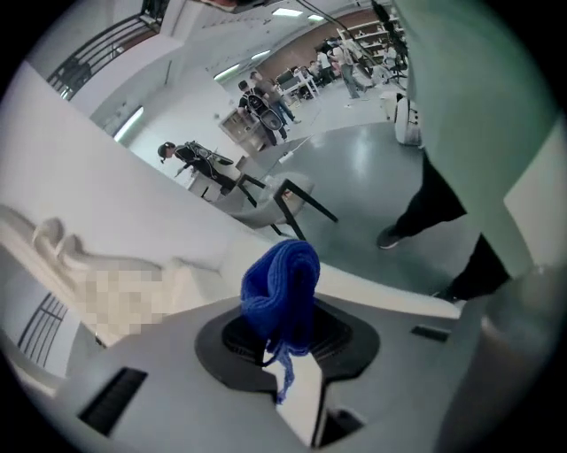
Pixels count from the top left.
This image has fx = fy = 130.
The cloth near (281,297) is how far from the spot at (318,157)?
Around 73 inches, point to point.
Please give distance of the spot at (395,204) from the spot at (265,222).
About 38 inches.
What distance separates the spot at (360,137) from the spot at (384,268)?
About 61 inches apart.
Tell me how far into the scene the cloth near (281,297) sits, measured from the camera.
3 inches.
